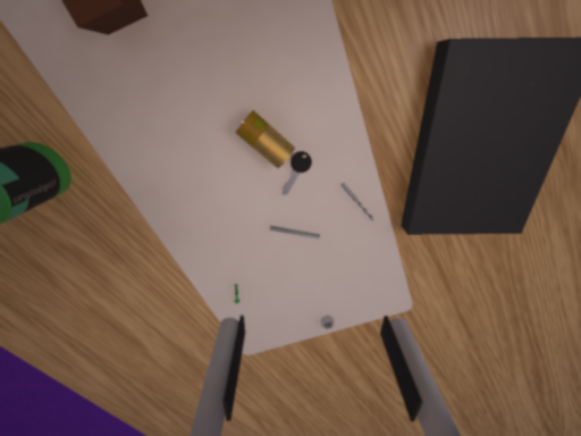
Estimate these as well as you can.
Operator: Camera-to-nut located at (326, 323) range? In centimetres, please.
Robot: The camera is 37.4 cm from the nut located at (326, 323).
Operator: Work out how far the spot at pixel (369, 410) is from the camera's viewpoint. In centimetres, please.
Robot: Approximately 47.1 cm.
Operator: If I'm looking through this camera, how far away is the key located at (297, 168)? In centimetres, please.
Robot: Somewhere near 27.2 cm.
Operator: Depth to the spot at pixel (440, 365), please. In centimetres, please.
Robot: Estimated at 41.7 cm.
